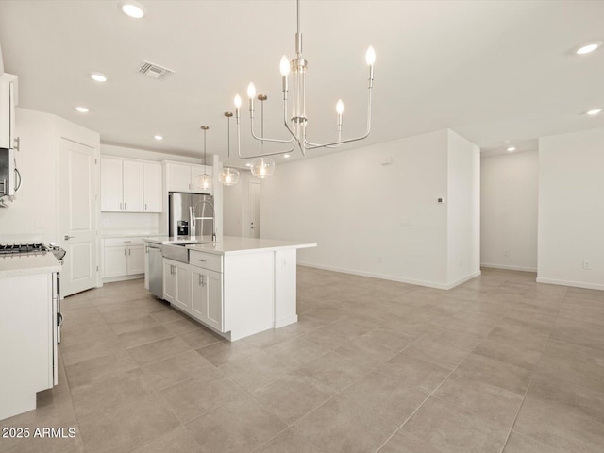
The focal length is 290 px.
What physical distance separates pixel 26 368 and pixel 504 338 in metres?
3.91

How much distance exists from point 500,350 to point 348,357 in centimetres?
141

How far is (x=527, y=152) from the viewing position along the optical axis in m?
6.59

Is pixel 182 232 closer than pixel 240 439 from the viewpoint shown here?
No

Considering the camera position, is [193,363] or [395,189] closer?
[193,363]

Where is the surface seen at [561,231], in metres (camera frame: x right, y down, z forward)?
(4.71, 0.09, 5.25)

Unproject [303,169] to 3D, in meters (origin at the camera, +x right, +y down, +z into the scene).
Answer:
(0.04, -1.45, 7.34)

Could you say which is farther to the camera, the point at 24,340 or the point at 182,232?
the point at 182,232

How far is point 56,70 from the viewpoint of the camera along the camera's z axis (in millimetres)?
2912

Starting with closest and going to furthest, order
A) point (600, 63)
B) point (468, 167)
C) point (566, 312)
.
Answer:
point (600, 63) < point (566, 312) < point (468, 167)

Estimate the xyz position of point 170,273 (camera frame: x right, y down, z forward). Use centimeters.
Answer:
(-173, 61, 380)

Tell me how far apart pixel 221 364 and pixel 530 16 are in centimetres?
356

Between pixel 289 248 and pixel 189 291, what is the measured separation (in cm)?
126

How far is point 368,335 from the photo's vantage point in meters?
2.98

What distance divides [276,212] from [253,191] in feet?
6.84

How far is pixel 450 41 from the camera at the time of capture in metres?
2.40

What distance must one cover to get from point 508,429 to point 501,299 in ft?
10.5

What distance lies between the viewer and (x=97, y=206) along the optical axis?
5.04m

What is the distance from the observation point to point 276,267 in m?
3.20

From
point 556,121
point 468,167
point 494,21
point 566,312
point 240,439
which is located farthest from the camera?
point 468,167

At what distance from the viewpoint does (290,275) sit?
3.35 metres

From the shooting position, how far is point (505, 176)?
688 cm

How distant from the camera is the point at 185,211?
20.7ft
